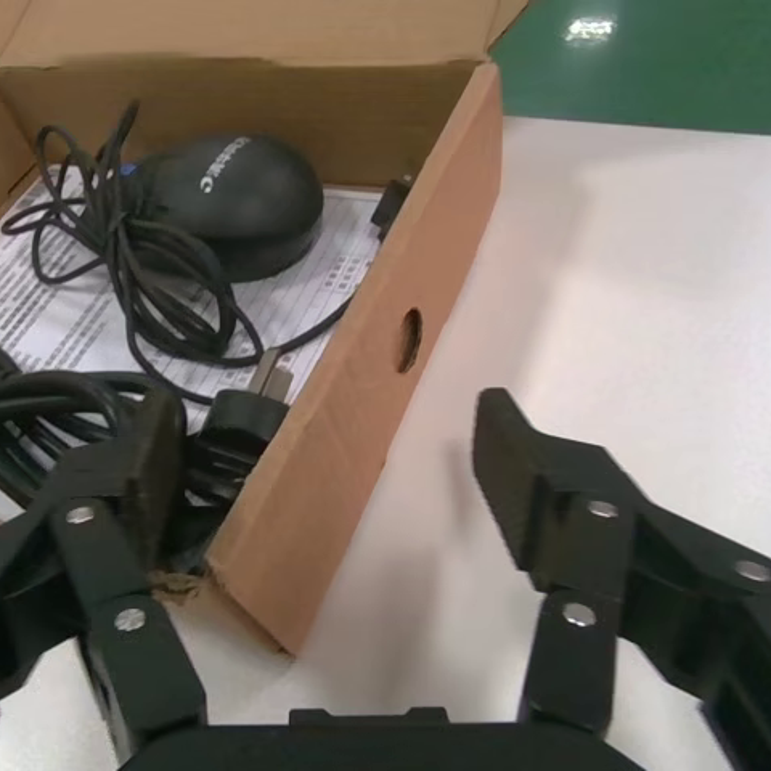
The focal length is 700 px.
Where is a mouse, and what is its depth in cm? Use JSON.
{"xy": [235, 185], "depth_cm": 23.6}
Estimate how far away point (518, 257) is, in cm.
22.7
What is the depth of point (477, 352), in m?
0.211
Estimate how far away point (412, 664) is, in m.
0.166
